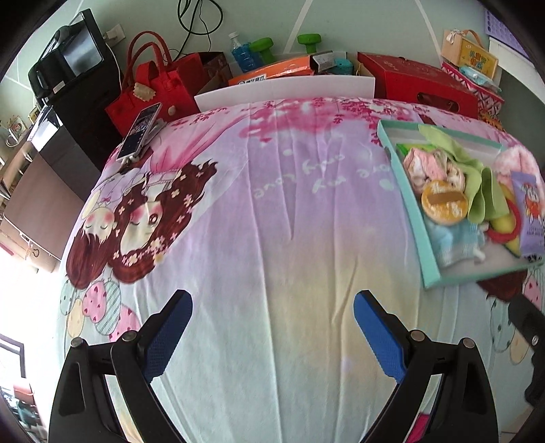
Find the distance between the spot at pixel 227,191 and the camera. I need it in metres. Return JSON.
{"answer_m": 0.246}
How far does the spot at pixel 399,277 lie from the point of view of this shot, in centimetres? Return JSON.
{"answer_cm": 15.9}
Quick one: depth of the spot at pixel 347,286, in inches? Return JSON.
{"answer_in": 6.5}
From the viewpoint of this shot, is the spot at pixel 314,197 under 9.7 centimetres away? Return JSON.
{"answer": false}
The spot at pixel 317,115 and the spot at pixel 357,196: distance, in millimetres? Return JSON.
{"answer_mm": 187}
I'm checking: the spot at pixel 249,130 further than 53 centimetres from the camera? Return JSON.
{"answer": false}
